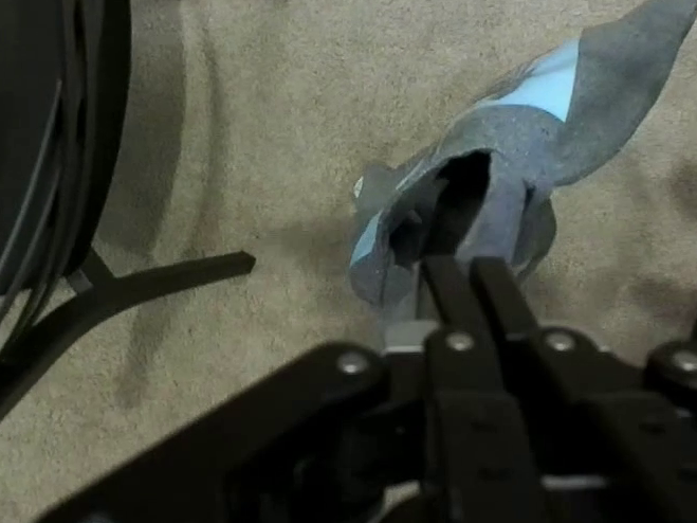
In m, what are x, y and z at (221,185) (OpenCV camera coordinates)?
(-0.188, -0.112, 1.138)

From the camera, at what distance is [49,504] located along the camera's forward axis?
1258 mm

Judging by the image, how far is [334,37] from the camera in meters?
1.088

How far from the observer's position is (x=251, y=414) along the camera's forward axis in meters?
0.108

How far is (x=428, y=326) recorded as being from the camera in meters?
0.146

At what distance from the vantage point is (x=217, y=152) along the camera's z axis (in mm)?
1132

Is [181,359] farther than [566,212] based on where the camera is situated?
Yes

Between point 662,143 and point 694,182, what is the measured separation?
0.222 ft

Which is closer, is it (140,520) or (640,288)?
(140,520)

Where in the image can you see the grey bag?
(616, 86)

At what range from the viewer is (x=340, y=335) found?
1.140 metres

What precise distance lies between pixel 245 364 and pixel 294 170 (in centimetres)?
30.0

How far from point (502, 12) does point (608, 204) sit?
300 mm

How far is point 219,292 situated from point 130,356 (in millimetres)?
179

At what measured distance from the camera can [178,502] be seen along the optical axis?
0.091 m

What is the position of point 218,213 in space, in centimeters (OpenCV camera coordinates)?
(-19.3, -7.2, 114.3)

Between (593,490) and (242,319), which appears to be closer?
(593,490)

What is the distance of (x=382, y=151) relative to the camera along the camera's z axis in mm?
1098
